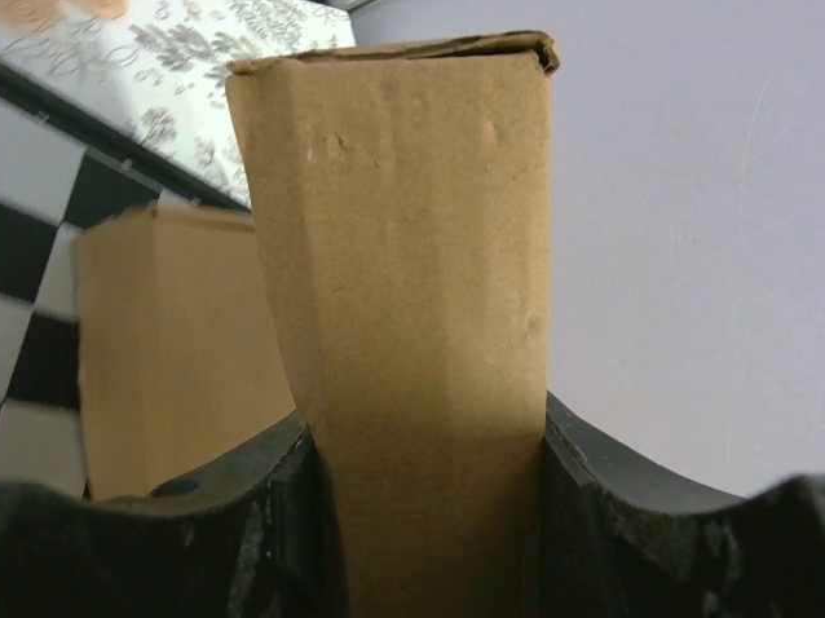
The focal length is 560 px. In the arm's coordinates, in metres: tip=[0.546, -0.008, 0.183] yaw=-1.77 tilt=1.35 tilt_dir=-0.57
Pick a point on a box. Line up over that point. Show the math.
Box: pixel (396, 133)
Spot straight below the gripper: (198, 403)
Error right in the image ≈ -0.072 m (measured parallel to the ground, though from here the point appears right of the landing spot)
Error up in the image ≈ 0.022 m
Image right, in the arm's axes = (cos(yaw), sin(yaw)) = (cos(-1.77), sin(-1.77)) = (-0.198, -0.980)
Image up, in the arm's axes = (-sin(yaw), cos(yaw)) = (0.980, -0.198)
Move = error right × image right + error up × image up = -0.072 × (-0.198, -0.980) + 0.022 × (0.980, -0.198) = (0.036, 0.066) m
Target = tip + move = (0.546, -0.008) + (0.036, 0.066) = (0.582, 0.058) m
Distance to move = √(0.036² + 0.066²) = 0.075 m
Lined up already (within 0.02 m)? 0.075 ≥ 0.02, so no
